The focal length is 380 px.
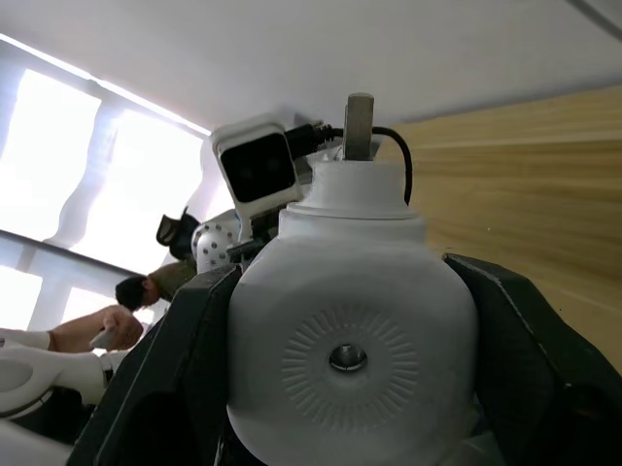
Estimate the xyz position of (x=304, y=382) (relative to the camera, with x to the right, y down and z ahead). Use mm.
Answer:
(-2, 33, 82)

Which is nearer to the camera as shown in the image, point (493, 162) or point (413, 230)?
point (413, 230)

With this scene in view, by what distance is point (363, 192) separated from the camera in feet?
0.29

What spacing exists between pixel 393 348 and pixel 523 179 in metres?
0.40

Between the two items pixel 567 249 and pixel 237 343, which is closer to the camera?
pixel 237 343

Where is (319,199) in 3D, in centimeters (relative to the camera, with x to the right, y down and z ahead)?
(0.1, -0.8, 9.2)

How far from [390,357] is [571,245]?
12.99 inches

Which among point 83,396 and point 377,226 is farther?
point 83,396

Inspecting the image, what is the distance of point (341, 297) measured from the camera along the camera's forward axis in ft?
0.26

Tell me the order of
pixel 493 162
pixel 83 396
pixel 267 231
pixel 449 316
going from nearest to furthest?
pixel 449 316
pixel 267 231
pixel 83 396
pixel 493 162

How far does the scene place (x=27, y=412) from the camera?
0.28 metres

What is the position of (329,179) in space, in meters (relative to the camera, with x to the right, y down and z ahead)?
(0.004, -0.013, 0.091)

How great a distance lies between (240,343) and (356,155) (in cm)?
5.6

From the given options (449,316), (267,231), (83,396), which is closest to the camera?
(449,316)

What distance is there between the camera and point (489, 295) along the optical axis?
3.13 inches

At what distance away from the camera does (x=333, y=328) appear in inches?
3.16

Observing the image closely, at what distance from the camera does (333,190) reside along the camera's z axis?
0.09m

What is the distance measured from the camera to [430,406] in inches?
3.18

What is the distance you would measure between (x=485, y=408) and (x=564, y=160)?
0.38 m

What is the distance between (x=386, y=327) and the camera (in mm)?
79

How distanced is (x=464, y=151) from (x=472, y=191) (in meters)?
0.08

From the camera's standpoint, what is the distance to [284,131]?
0.22m

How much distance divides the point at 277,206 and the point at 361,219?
147mm
